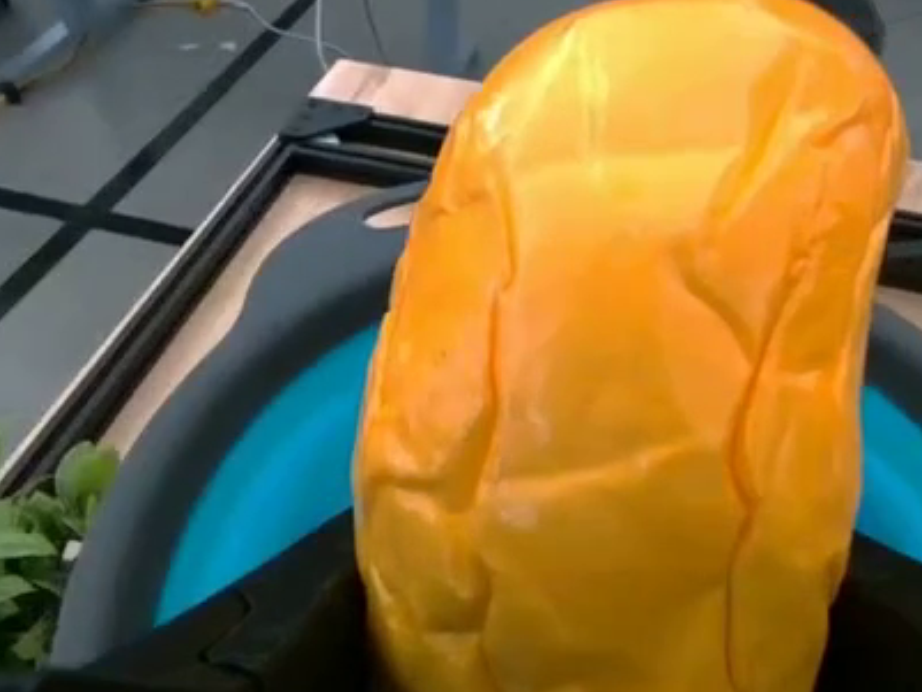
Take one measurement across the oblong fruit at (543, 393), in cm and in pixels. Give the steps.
Actual size ≈ 5.0 cm
Endpoints: (371, 369), (858, 439)
Apparent size = √((858 - 371)² + (439 - 369)²) = 492 px
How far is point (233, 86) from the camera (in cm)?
233.9
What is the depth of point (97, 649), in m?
0.126
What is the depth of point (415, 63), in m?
2.456
